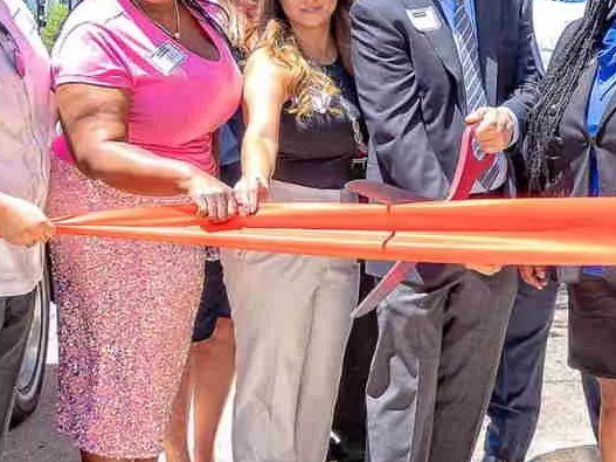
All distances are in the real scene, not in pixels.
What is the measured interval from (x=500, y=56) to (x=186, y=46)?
37.0 inches

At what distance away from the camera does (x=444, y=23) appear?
3606 millimetres

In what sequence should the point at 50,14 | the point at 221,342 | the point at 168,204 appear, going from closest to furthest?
the point at 168,204, the point at 221,342, the point at 50,14

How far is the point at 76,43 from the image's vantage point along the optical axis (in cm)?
339

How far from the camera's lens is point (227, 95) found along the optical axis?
3600 millimetres

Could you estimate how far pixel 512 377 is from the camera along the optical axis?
4.86 m

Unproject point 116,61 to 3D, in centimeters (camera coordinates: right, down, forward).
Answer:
(-51, -46, 338)

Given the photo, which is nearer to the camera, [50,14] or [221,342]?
[221,342]

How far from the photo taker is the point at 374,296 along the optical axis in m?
3.40

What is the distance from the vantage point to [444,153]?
3566mm

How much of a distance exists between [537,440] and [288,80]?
2.44 metres

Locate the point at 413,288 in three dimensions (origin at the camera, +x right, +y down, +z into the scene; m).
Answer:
(0.30, 0.16, 3.56)

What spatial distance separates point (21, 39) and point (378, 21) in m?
0.98

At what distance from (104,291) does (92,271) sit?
2.6 inches

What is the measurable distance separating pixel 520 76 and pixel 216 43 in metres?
0.93

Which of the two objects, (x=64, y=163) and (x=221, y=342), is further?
(x=221, y=342)

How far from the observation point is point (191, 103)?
137 inches

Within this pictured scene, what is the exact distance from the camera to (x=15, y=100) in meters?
3.23

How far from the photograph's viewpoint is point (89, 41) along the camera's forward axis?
3382 mm

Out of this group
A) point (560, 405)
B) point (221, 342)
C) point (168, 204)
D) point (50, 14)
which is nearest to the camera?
point (168, 204)

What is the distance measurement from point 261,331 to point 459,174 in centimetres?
80

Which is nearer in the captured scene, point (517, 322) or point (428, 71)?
point (428, 71)

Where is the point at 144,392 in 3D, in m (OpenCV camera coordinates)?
(-0.47, 0.46, 3.59)
